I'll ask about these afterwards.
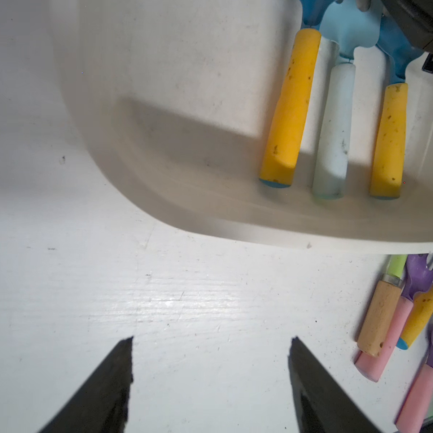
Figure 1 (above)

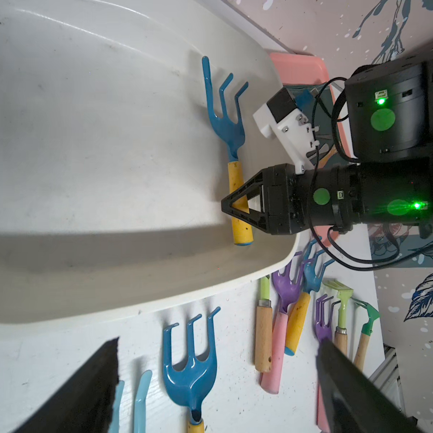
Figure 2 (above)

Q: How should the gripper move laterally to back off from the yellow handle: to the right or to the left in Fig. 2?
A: left
